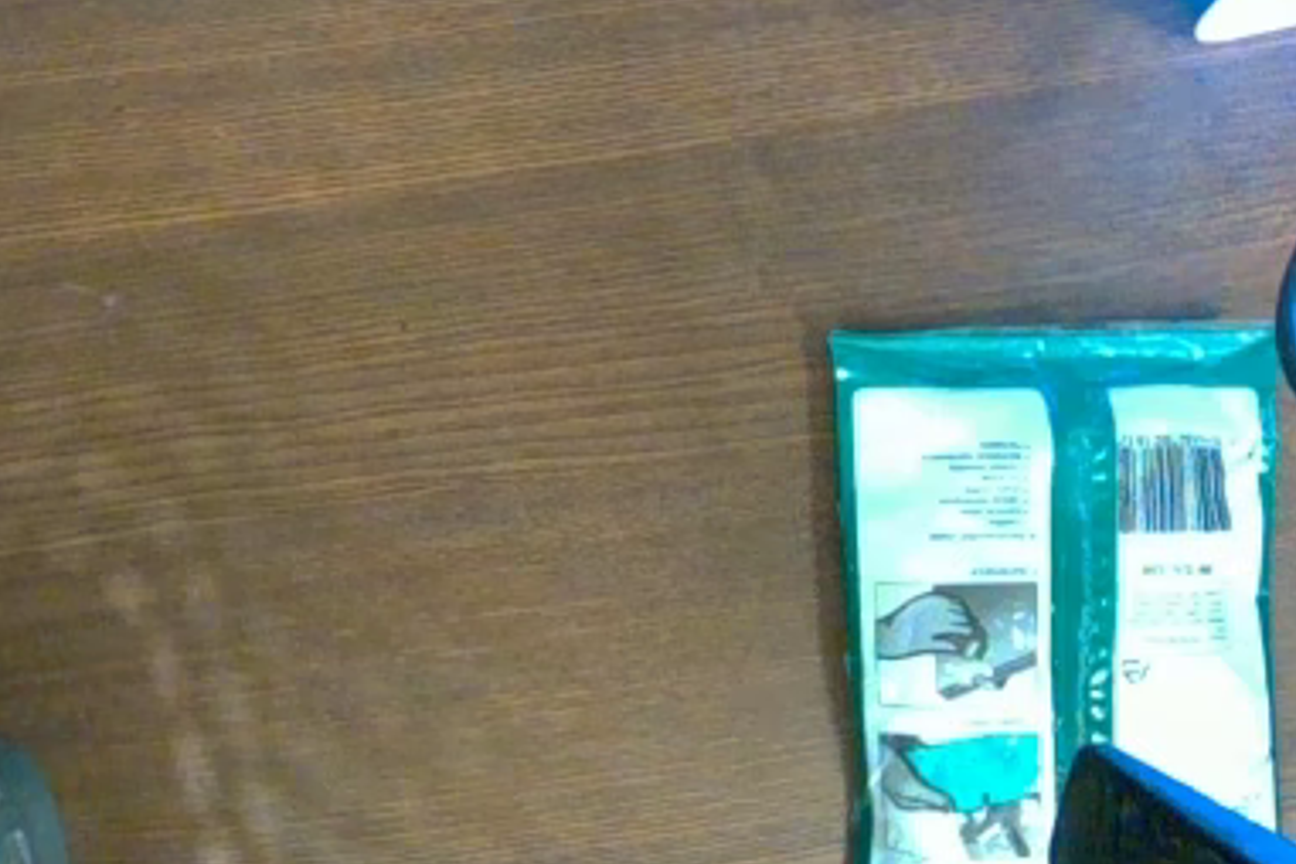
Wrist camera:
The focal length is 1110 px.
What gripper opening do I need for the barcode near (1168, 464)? about 32 mm
